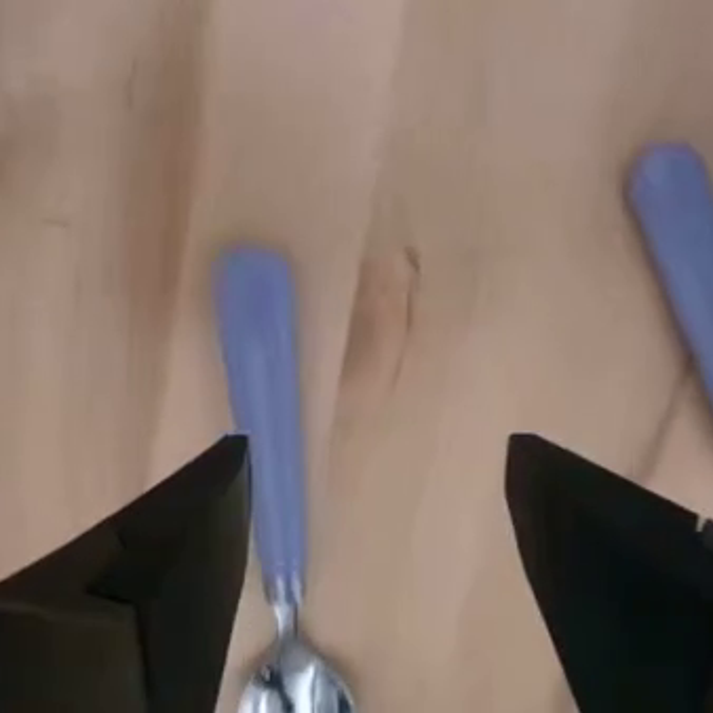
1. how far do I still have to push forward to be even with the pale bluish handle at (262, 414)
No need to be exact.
6 cm.
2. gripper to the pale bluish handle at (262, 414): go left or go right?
Left.
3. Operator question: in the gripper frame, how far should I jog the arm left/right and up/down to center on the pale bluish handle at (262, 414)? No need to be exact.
Left 3 cm, down 2 cm.
